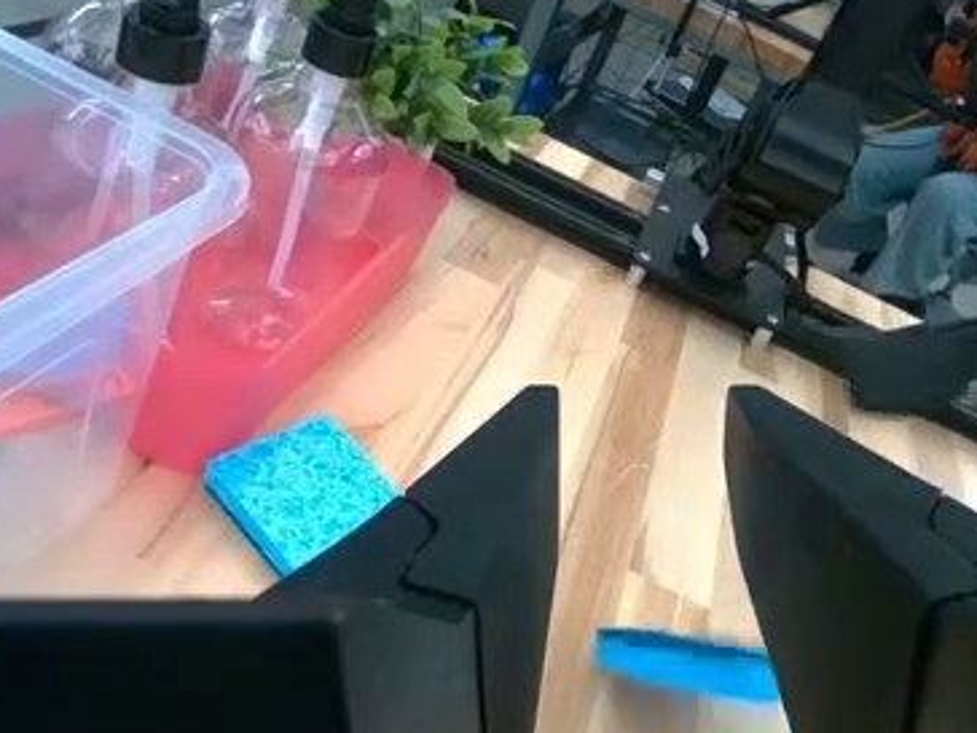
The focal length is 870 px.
[request] Cropping in from just one edge, from which edge, top or bottom, would the blue sponge at (299, 484) survive longer than the blue brush at (675, 661)?
[reply] Bottom
[request] Which way should a virtual pan shift the view, left or right, so that the blue brush at (675, 661) drifts toward the centre?
[reply] Right
[request] If the blue sponge at (299, 484) were moved farther out on its current side of the gripper, which way would it go in the image, right or left?
[reply] Left
[request] Does nudging the blue brush at (675, 661) toward the left edge of the picture mean closing in on the blue sponge at (299, 484) sideways?
[reply] Yes
